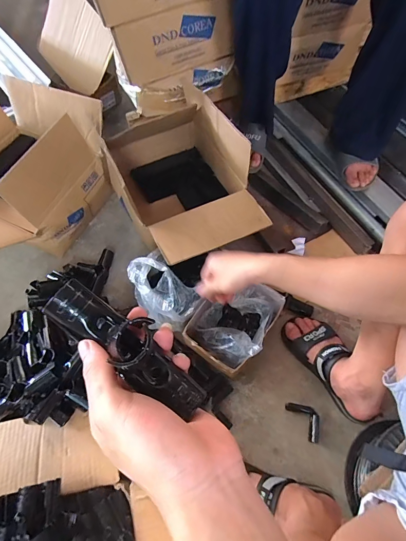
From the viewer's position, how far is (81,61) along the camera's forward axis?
1061 millimetres

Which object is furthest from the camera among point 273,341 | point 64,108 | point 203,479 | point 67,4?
point 67,4

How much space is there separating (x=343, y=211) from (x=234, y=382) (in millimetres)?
552

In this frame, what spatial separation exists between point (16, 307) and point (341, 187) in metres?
0.94

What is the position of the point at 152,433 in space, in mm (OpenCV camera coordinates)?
(-29, 94, 174)

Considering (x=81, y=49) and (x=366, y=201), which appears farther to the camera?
(x=81, y=49)

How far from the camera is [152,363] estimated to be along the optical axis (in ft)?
0.77

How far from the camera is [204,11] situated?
69.2 cm

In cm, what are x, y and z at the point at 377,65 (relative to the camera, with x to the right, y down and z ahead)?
(32.2, -37.7, 56.0)

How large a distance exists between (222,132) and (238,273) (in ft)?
1.47

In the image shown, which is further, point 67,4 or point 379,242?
point 67,4

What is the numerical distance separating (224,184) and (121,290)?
42.4 centimetres

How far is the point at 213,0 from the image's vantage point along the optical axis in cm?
67.8

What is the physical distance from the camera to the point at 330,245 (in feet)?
2.73

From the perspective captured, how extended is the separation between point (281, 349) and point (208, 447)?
0.57m

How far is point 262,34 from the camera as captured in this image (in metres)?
0.65

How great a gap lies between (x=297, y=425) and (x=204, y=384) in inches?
8.37

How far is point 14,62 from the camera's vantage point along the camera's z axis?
100.3 centimetres

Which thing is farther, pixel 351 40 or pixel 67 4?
pixel 67 4

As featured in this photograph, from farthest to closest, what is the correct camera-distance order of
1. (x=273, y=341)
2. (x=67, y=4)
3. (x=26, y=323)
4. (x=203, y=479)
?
1. (x=67, y=4)
2. (x=273, y=341)
3. (x=26, y=323)
4. (x=203, y=479)

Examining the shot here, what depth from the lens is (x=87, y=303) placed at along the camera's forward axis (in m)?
0.24

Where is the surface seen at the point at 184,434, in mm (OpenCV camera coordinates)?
(-11, 101, 187)

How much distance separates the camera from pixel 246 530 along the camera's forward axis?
6.62 inches
